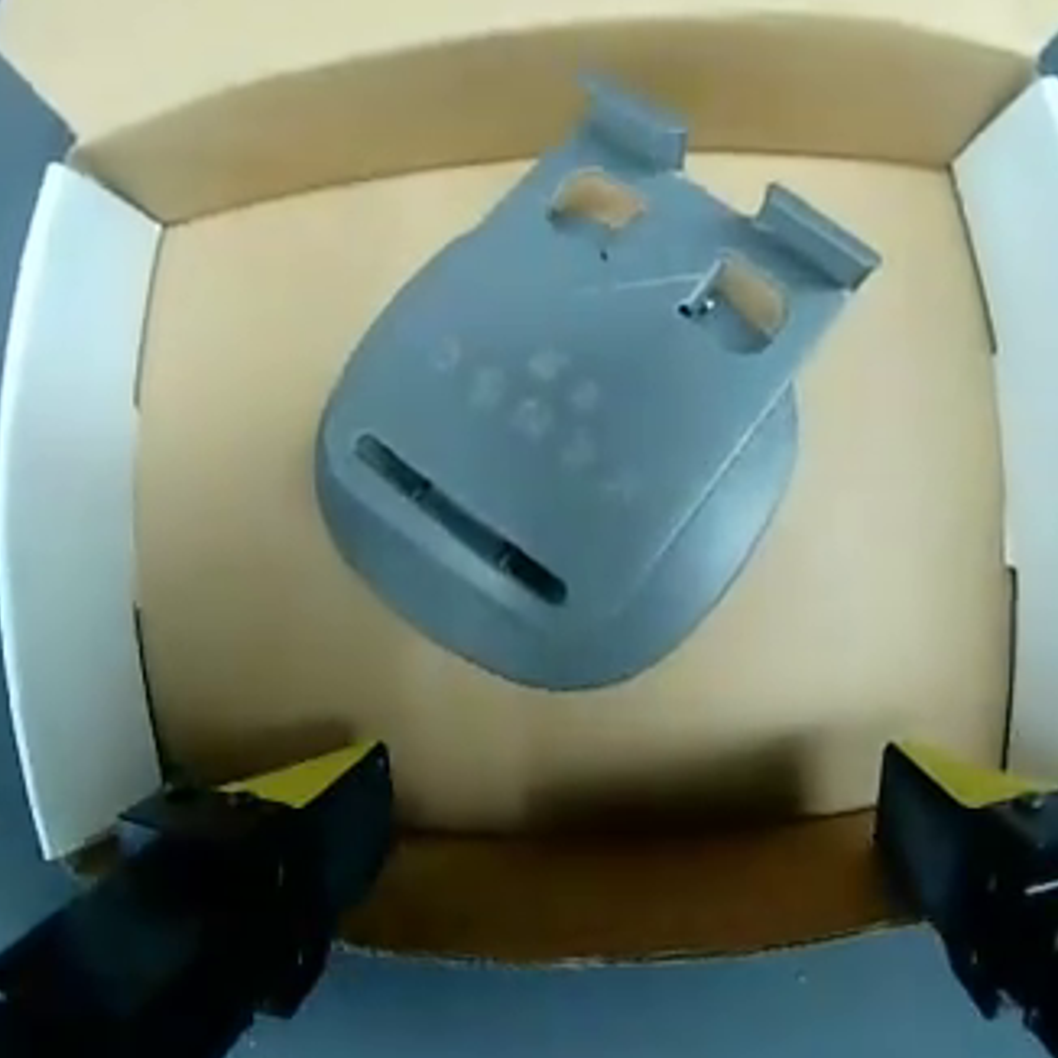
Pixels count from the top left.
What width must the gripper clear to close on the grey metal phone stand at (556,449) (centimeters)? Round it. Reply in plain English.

For the grey metal phone stand at (556,449), the width is 8 cm.

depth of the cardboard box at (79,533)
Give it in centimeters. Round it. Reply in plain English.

The distance between the lens and the cardboard box at (79,533) is 11 cm.

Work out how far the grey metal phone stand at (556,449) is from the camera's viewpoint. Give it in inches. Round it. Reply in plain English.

The grey metal phone stand at (556,449) lies at roughly 4 in from the camera.

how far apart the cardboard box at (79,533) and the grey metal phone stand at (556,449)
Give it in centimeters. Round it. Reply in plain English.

distance from the cardboard box at (79,533) to the grey metal phone stand at (556,449) is roughly 10 cm

